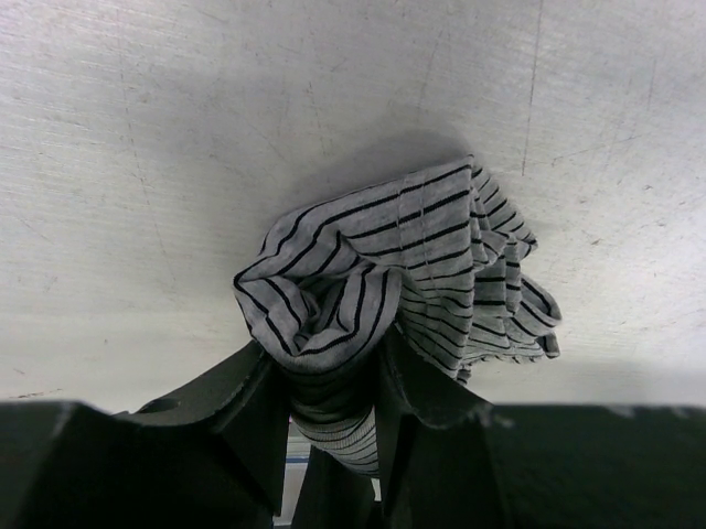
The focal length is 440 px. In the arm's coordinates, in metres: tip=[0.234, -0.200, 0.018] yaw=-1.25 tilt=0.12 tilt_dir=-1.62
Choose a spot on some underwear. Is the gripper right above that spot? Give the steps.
Underwear: pixel (386, 266)
Going straight down, the gripper lands at: (336, 319)
Gap right in the image ≈ 0.014 m
Gap up in the image ≈ 0.039 m
Image right, in the arm's axes = (cos(yaw), sin(yaw)) = (cos(-1.25), sin(-1.25)) = (0.315, -0.949)
Image up, in the arm's axes = (-sin(yaw), cos(yaw)) = (0.949, 0.315)
Move = gap right × image right + gap up × image up = 0.014 × (0.315, -0.949) + 0.039 × (0.949, 0.315) = (0.041, -0.001) m
New position = tip + move = (0.234, -0.200) + (0.041, -0.001) = (0.275, -0.201) m
Length of the move = √(0.041² + (-0.001)²) = 0.041 m
Lined up (within 0.02 m)? 0.041 ≥ 0.02, so no
